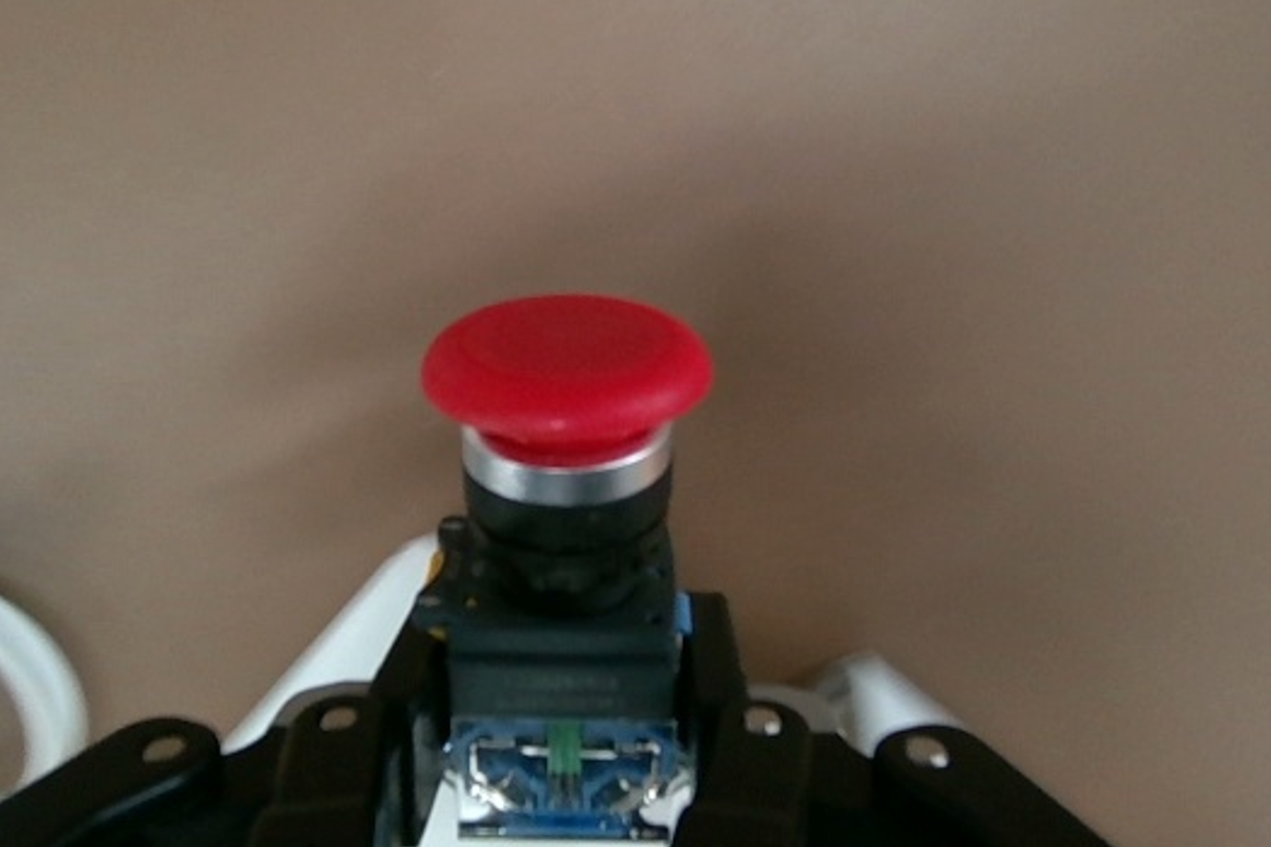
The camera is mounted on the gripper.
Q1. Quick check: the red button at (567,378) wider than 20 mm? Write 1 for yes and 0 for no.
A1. 1

